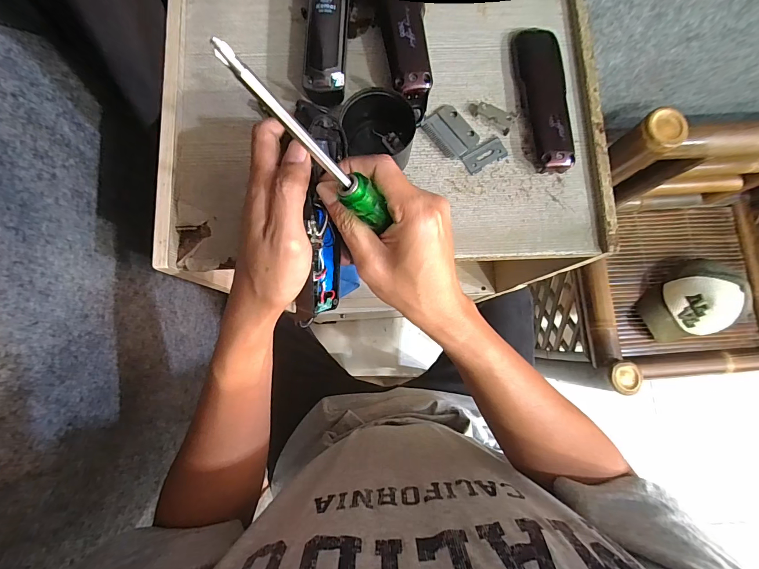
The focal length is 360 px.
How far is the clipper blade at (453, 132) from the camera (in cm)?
32.9
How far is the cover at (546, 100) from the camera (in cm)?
32.7
